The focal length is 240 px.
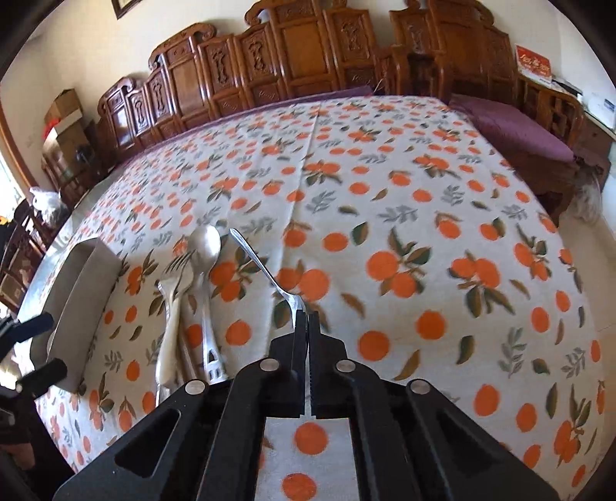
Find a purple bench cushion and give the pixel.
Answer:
(520, 127)

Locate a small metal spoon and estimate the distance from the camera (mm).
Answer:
(257,262), 201 mm

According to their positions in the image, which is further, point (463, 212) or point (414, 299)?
point (463, 212)

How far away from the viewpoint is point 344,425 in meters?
0.114

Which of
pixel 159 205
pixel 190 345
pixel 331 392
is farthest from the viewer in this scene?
pixel 159 205

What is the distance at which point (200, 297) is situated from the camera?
0.644ft

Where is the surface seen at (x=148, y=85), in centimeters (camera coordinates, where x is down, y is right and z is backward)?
(-115.9, -104.8, -97.7)

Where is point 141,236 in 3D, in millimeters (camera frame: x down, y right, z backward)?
(-36, -247, -292)

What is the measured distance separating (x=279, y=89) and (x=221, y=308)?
1.222 meters

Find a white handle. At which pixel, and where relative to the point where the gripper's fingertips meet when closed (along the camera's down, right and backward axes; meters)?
(169, 320), offset (0.016, -0.119, -0.047)

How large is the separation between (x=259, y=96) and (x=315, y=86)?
306mm

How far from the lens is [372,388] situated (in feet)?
0.221

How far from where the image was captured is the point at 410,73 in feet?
1.466

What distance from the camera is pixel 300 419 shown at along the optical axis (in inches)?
4.76

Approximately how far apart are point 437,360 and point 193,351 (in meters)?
0.178

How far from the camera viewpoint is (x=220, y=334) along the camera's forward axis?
16.9cm

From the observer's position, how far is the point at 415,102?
0.415 m

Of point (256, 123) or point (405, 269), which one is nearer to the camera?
point (405, 269)

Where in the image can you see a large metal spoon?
[206,247]

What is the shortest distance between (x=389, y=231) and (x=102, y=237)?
19.73 inches

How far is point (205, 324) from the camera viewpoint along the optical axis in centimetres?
17.7
